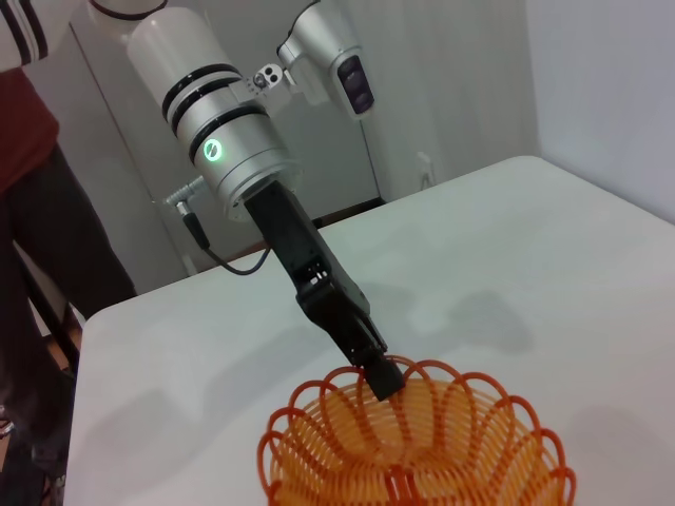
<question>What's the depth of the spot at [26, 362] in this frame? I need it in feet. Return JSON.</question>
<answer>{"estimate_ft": 4.5}</answer>
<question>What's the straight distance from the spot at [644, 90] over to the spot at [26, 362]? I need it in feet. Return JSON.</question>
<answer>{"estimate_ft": 4.2}</answer>
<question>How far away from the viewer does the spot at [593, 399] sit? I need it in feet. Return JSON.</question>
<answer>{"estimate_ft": 1.6}</answer>
